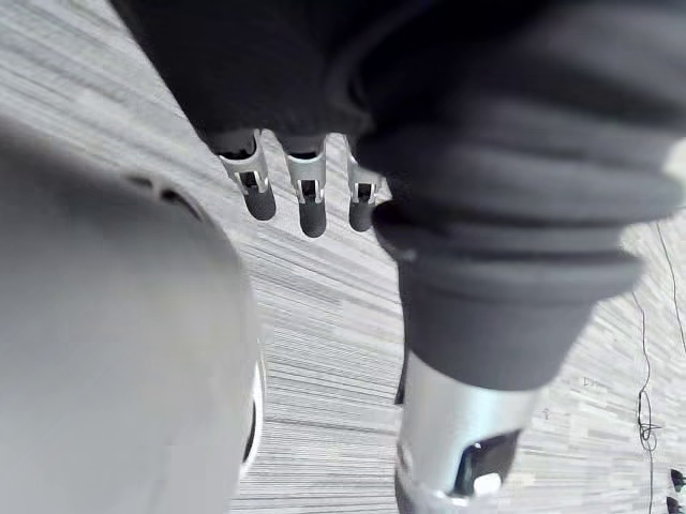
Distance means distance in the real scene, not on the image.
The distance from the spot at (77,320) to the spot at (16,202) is 2 in.
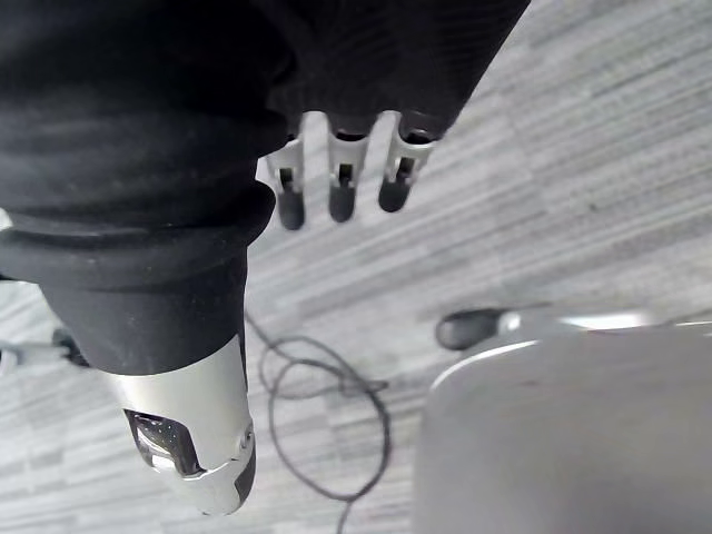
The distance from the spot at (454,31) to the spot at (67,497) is 49 in.
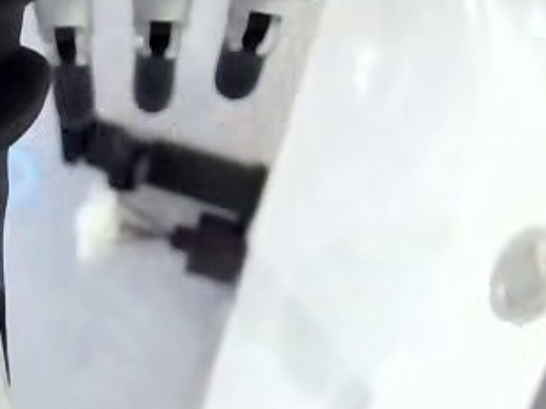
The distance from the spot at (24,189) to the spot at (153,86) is 16 in.
